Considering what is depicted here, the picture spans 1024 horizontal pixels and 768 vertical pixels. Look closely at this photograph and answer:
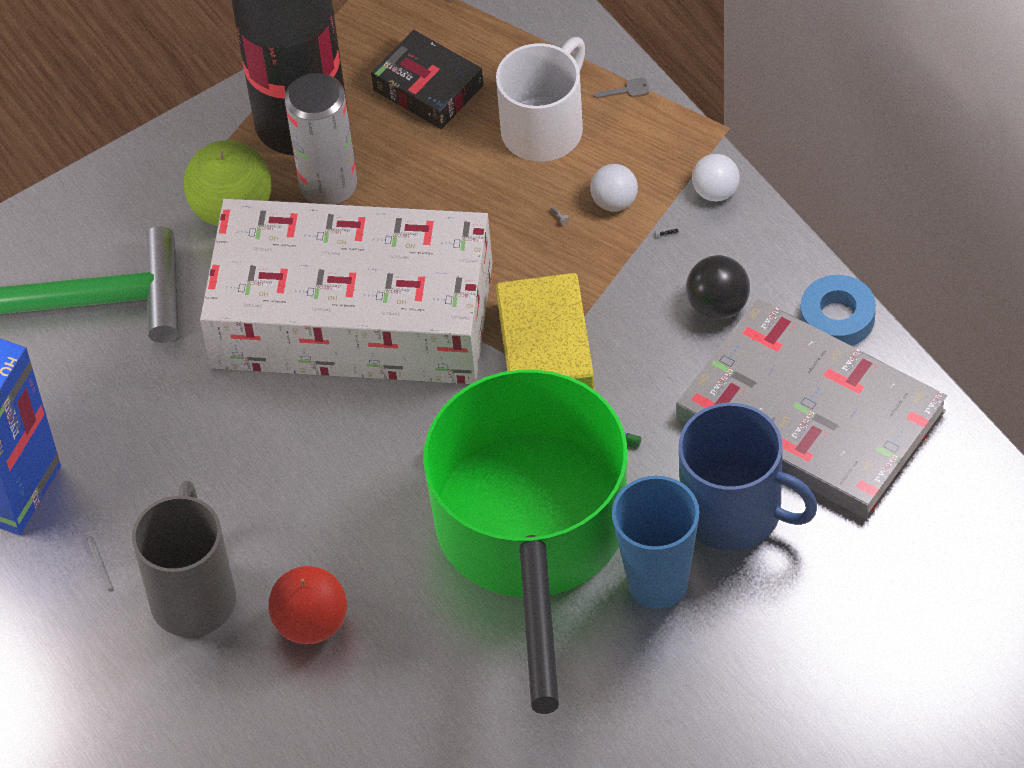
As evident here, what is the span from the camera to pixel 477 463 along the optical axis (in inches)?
118.19

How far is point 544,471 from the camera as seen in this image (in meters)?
2.994

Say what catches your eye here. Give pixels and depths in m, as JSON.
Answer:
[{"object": "key", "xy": [630, 89], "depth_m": 3.226}, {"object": "cup", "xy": [656, 538], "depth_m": 2.917}]

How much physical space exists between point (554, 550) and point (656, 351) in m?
0.271

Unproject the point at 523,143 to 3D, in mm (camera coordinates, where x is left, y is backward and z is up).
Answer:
(-10, -3171, 219)

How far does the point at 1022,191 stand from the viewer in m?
3.313

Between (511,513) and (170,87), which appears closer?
(511,513)

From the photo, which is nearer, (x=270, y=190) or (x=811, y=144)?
(x=270, y=190)

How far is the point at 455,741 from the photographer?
2.855m

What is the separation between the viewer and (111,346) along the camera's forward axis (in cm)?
309.7

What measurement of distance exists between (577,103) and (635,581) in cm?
49.9

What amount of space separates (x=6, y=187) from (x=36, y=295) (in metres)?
0.932

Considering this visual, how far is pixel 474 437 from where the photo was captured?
2994 mm

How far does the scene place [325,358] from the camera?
304.4 centimetres

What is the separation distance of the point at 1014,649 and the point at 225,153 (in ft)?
2.727

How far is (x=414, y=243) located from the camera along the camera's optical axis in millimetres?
3048

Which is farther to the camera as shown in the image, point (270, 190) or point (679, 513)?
point (270, 190)

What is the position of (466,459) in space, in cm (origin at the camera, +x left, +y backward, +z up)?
(3.9, -300.5, -6.5)
